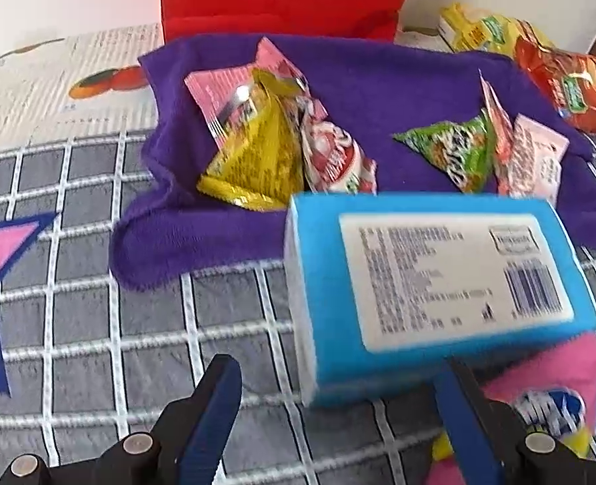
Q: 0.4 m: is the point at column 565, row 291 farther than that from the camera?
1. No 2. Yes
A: 1. No
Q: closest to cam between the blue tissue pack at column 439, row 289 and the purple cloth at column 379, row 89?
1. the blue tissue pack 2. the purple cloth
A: 1. the blue tissue pack
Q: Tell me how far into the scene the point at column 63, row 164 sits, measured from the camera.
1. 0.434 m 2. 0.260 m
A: 2. 0.260 m
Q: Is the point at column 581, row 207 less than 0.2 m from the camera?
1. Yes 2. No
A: 2. No
